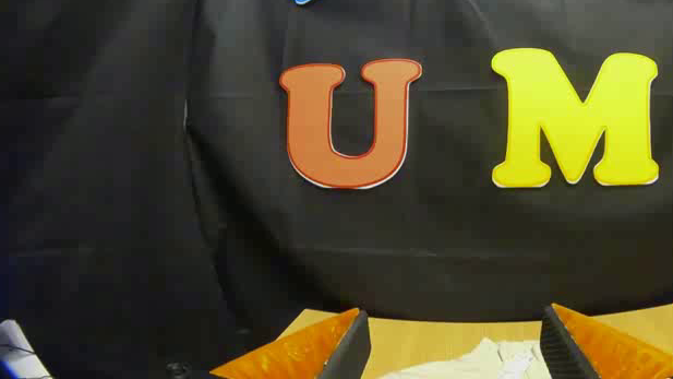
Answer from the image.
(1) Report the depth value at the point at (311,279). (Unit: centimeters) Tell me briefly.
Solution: 78.7 cm from the camera.
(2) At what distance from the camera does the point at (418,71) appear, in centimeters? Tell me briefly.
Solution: 63.8 cm or so.
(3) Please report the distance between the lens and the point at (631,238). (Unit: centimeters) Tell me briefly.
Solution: Around 50.4 cm.
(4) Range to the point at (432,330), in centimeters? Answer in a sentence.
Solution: I'd say 64.8 cm.
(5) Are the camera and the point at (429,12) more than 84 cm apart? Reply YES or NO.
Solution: NO
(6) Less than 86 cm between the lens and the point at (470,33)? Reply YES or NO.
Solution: YES
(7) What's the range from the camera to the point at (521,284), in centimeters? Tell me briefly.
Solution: Depth: 60.6 cm.
